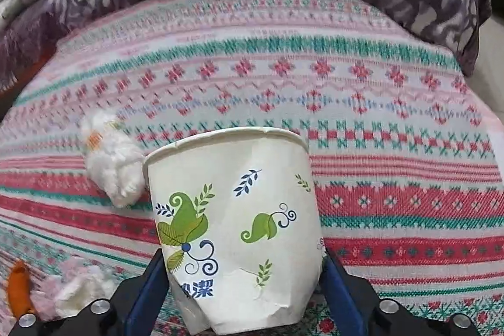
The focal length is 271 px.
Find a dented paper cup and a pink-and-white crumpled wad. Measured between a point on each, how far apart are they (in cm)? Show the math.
Dented paper cup: at (237, 233), depth ≈ 9.7 cm
Pink-and-white crumpled wad: at (80, 288), depth ≈ 10.6 cm
Gap across the image ≈ 8.4 cm
Depth gap = 10.6 - 9.7 = 0.9 cm
Total distance = √(gap across the image² + depth gap²) = √(8.4² + 0.9²) = 8.4 cm
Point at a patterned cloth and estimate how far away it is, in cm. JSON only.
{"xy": [400, 128], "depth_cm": 14.4}
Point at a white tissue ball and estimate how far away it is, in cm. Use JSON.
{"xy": [111, 163], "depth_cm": 14.8}
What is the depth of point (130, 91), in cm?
20.7
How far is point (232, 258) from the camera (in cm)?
9.5
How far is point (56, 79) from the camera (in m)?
0.26
